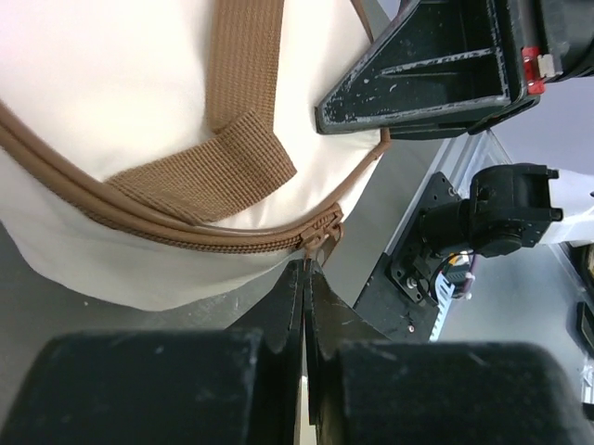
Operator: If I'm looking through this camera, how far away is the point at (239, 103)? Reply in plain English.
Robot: I'd say 129 mm.
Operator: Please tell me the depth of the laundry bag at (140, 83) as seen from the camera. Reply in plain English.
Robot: 118 mm from the camera.
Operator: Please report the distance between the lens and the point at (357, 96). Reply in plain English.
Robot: Around 159 mm.
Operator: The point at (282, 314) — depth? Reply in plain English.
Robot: Depth: 89 mm.
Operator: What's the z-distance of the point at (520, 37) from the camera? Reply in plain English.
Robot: I'd estimate 149 mm.
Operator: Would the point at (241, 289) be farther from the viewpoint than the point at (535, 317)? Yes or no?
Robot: no
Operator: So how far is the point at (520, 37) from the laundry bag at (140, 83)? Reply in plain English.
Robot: Just about 150 mm.
